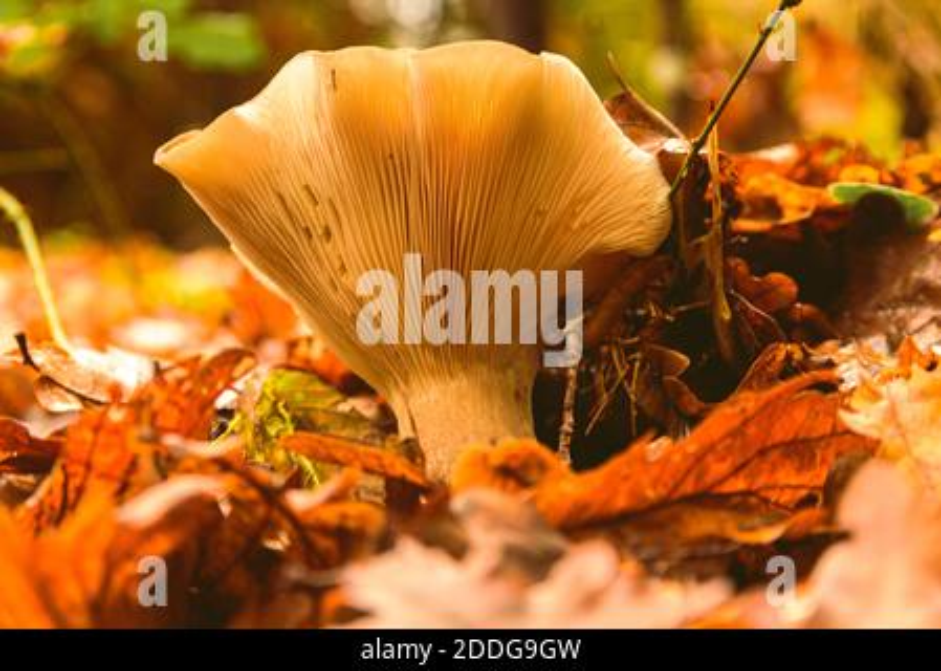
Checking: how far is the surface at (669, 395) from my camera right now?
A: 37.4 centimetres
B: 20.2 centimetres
A: 37.4 centimetres
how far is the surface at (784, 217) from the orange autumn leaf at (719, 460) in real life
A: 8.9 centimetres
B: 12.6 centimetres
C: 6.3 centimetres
B: 12.6 centimetres
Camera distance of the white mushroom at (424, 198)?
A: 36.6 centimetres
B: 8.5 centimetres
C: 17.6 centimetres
A: 36.6 centimetres
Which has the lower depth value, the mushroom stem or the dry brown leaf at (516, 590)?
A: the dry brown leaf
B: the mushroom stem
A: the dry brown leaf
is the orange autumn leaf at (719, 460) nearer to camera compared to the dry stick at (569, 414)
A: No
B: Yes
B: Yes
